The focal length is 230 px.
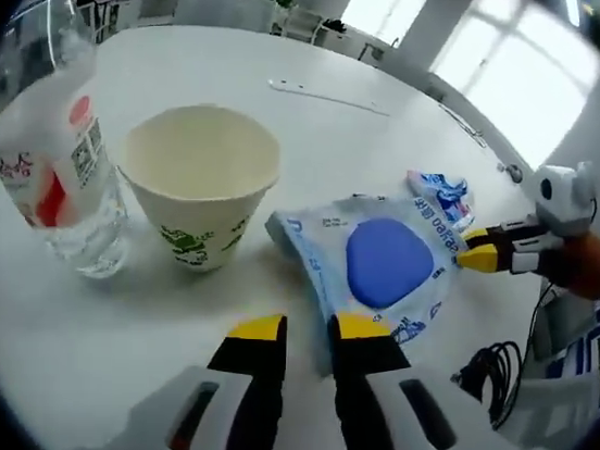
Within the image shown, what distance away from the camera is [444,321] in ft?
0.581

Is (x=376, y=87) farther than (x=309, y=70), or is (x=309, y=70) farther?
(x=376, y=87)

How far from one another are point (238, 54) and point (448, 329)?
0.597 metres

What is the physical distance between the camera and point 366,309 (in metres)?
0.152

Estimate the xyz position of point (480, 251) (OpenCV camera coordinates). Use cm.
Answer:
(18.4, 2.9, 18.0)

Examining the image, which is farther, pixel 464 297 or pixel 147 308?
pixel 464 297

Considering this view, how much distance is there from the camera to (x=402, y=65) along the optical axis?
4.508 ft

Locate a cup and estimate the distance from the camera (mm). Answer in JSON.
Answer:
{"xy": [200, 178], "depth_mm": 120}

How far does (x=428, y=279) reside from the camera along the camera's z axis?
18.7 cm

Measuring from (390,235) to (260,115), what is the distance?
0.675 ft

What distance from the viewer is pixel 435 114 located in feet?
2.572

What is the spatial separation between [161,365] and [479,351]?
29.0 cm

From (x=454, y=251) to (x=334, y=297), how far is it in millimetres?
167

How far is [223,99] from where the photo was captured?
25.7 centimetres

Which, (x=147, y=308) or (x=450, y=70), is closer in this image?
(x=147, y=308)

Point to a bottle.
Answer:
(59, 169)

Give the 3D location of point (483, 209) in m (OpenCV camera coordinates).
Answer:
(0.394, -0.030, 0.379)

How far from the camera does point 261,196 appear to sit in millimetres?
92

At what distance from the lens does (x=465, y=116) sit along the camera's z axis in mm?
1805
